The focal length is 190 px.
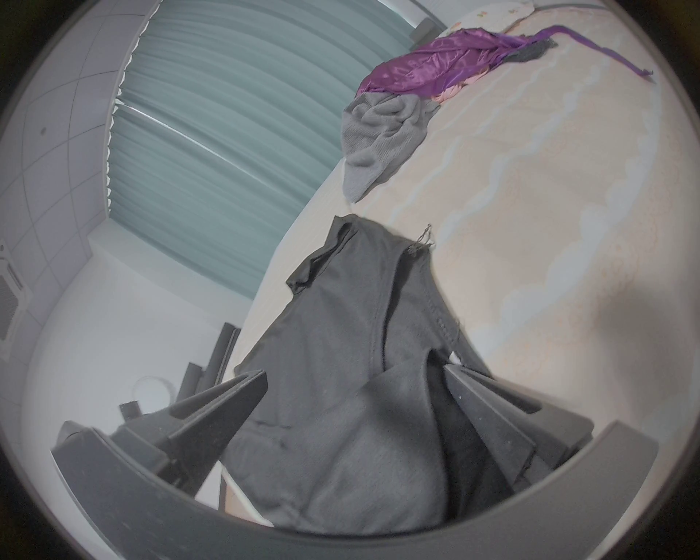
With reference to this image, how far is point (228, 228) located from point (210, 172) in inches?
23.75

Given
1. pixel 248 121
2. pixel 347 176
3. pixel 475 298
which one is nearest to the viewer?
pixel 475 298

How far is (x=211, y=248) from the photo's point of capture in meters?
1.892

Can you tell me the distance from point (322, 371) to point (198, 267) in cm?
271.2

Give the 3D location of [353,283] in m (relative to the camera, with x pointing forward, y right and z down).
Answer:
(0.194, 0.004, 0.004)

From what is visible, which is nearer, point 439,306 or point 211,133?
point 439,306

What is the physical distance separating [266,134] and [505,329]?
172.7 centimetres

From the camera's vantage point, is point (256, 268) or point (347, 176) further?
point (256, 268)

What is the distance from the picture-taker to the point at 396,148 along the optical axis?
0.747ft

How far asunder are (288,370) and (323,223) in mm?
333

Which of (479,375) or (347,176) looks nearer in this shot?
(479,375)

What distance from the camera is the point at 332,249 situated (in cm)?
28.0

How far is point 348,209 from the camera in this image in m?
0.332

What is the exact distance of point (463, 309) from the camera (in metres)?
0.092

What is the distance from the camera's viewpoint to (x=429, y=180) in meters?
0.170

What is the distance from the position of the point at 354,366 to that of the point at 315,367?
0.193 feet

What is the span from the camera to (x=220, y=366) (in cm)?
178.2

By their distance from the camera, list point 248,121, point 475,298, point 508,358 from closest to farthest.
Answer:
1. point 508,358
2. point 475,298
3. point 248,121

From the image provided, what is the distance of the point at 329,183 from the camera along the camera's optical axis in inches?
27.88

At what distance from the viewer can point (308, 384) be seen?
0.556 ft

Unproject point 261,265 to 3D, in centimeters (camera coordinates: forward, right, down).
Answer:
(211.1, -104.1, -16.1)

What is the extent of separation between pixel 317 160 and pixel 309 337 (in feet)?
4.969

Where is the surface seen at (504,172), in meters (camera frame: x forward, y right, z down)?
(0.097, 0.107, -0.074)
